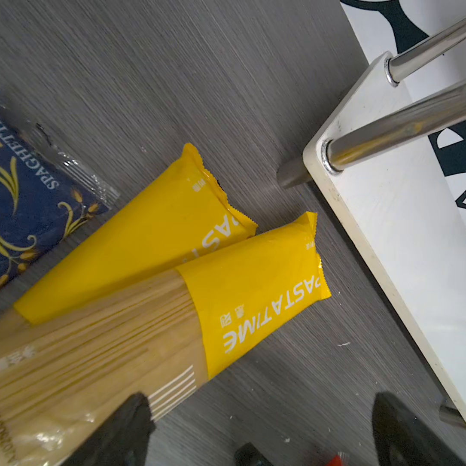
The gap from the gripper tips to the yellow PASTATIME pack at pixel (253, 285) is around 5.1 in.
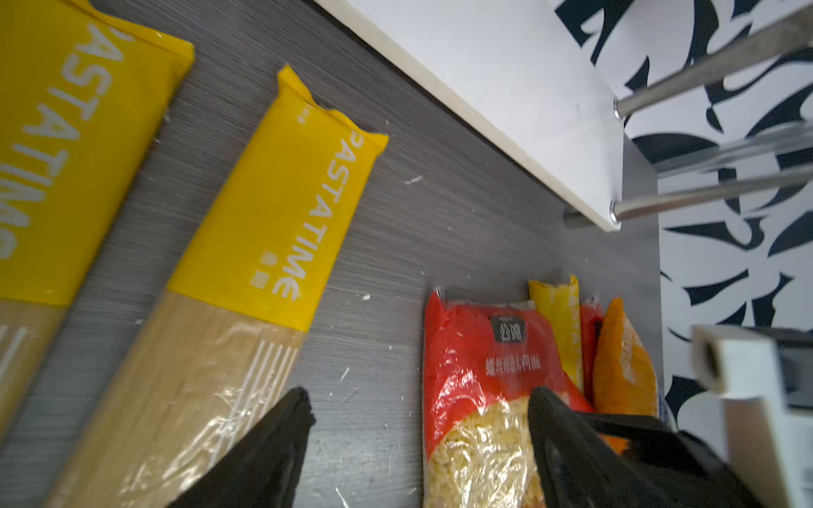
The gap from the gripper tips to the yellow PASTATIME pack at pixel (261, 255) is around 5.1 in.
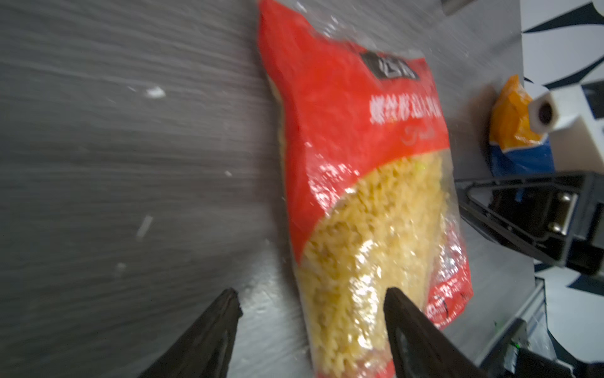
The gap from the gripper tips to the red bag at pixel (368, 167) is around 2.8 in.
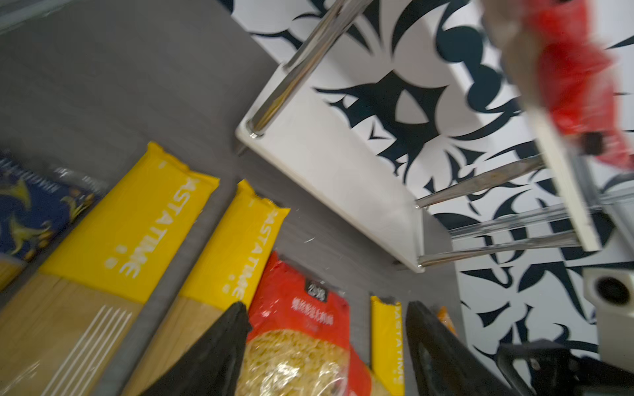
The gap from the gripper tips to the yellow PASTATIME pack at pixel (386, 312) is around 16.7 in.
